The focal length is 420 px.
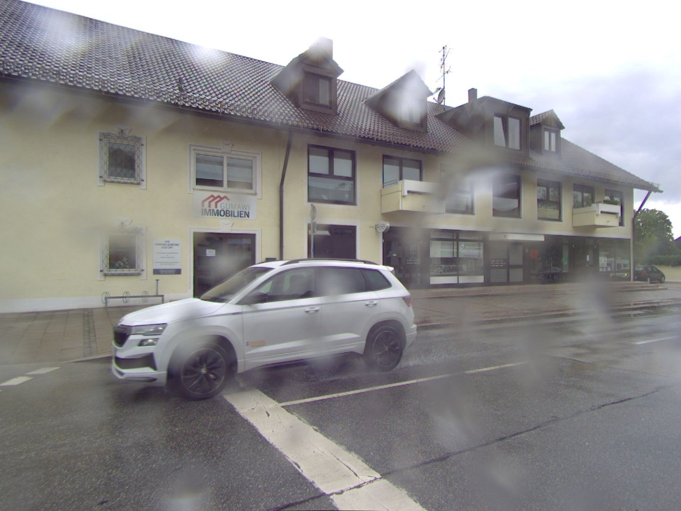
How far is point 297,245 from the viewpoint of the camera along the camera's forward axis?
1572 centimetres

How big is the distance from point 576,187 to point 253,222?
20.7 metres

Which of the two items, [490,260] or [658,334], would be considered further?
[490,260]

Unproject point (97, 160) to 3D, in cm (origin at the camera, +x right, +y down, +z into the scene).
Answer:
(-726, -272, 1241)

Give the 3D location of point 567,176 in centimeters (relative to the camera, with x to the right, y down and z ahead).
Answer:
(1303, -434, 2439)

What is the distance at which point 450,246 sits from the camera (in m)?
20.2

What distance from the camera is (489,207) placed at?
69.1ft

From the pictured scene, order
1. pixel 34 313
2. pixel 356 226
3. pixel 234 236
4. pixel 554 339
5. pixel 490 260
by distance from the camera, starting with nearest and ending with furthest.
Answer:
pixel 554 339
pixel 34 313
pixel 234 236
pixel 356 226
pixel 490 260

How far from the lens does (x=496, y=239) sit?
2148cm

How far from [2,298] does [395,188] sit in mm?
13123

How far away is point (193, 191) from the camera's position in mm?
13815

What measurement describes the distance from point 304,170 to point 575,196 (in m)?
18.4

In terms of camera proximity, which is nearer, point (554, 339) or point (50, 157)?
point (554, 339)

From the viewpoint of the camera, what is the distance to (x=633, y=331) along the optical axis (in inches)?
380

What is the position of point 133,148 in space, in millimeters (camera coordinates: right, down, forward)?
(-6466, -3206, 13005)

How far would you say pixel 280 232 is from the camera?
15.3 m

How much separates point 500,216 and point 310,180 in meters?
10.7

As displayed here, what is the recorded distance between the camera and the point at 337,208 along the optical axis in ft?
54.5

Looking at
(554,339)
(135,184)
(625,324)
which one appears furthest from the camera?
(135,184)

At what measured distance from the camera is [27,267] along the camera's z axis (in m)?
11.5

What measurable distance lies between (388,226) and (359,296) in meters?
12.1

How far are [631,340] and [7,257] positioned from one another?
15.2 m

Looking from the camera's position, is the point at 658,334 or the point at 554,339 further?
the point at 658,334
